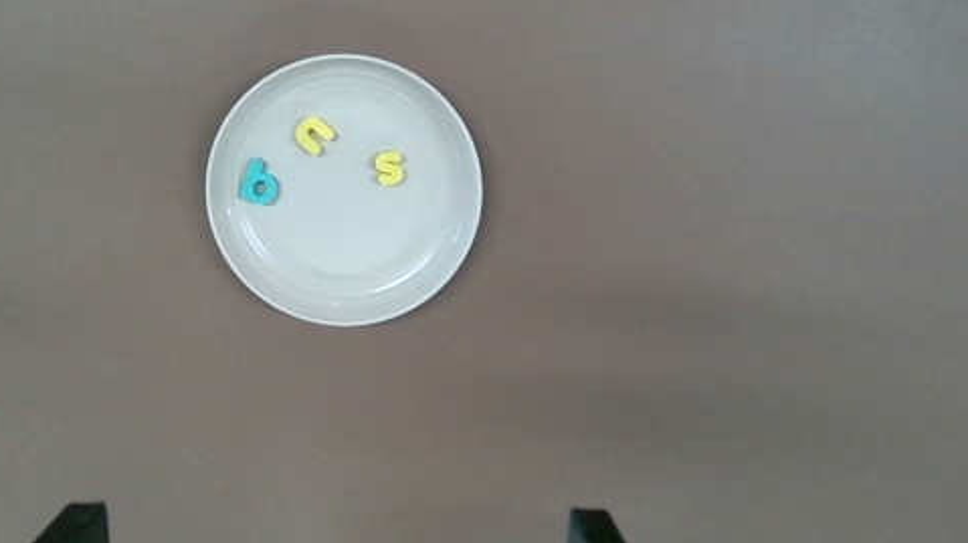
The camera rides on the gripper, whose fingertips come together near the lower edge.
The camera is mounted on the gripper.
Query: Horizontal alignment with the plate at 344,168 requires moving which way, left or right?
Result: Left
Query: How far does the hand need to go straight ahead to be even with the plate at 344,168? I need it in mm.
Result: 427mm
Query: Point the gripper at the plate at 344,168: going by the camera picture, up or down?
Result: Up
